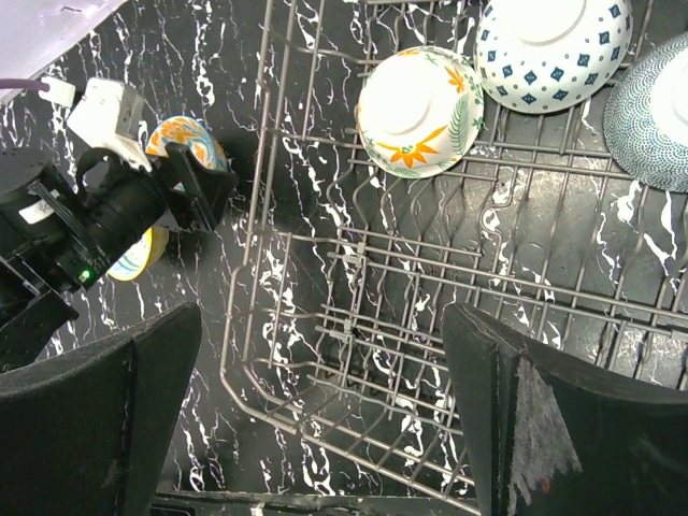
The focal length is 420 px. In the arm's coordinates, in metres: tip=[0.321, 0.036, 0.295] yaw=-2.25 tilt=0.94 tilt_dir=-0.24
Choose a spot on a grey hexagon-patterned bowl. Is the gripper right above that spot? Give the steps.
Grey hexagon-patterned bowl: pixel (648, 153)
Going straight down, the gripper lands at: (479, 264)
Offset right in the image ~ 0.122 m
Offset up in the image ~ 0.086 m
Image right, in the arm's axes = (cos(yaw), sin(yaw)) = (cos(-2.25), sin(-2.25)) = (-0.628, -0.778)
Image up, in the arm's axes = (-sin(yaw), cos(yaw)) = (0.778, -0.628)
Move = offset right * image right + offset up * image up = 0.122 * (-0.628, -0.778) + 0.086 * (0.778, -0.628) = (-0.010, -0.149) m
New position = tip + move = (0.321, 0.036) + (-0.010, -0.149) = (0.311, -0.113) m
Length of the move = sqrt((-0.010)**2 + (-0.149)**2) = 0.149 m
Lined up (within 0.02 m)? 0.149 >= 0.02, so no
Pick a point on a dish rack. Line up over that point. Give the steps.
Dish rack: pixel (535, 233)
Going straight down, the gripper lands at: (479, 264)
Offset right in the image ~ 0.047 m
Offset up in the image ~ 0.029 m
Image right, in the arm's axes = (cos(yaw), sin(yaw)) = (cos(-2.25), sin(-2.25)) = (-0.628, -0.778)
Image up, in the arm's axes = (-sin(yaw), cos(yaw)) = (0.778, -0.628)
Move = offset right * image right + offset up * image up = 0.047 * (-0.628, -0.778) + 0.029 * (0.778, -0.628) = (-0.007, -0.055) m
New position = tip + move = (0.321, 0.036) + (-0.007, -0.055) = (0.314, -0.019) m
Length of the move = sqrt((-0.007)**2 + (-0.055)**2) = 0.055 m
Already lined up (within 0.02 m)? 0.055 >= 0.02, so no
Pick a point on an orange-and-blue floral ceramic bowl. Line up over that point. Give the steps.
Orange-and-blue floral ceramic bowl: pixel (419, 117)
Going straight down, the gripper lands at: (479, 264)
Offset right in the image ~ -0.037 m
Offset up in the image ~ 0.123 m
Image right, in the arm's axes = (cos(yaw), sin(yaw)) = (cos(-2.25), sin(-2.25)) = (-0.628, -0.778)
Image up, in the arm's axes = (-sin(yaw), cos(yaw)) = (0.778, -0.628)
Move = offset right * image right + offset up * image up = -0.037 * (-0.628, -0.778) + 0.123 * (0.778, -0.628) = (0.119, -0.048) m
New position = tip + move = (0.321, 0.036) + (0.119, -0.048) = (0.440, -0.012) m
Length of the move = sqrt(0.119**2 + (-0.048)**2) = 0.128 m
Already lined up (within 0.02 m)? 0.128 >= 0.02, so no
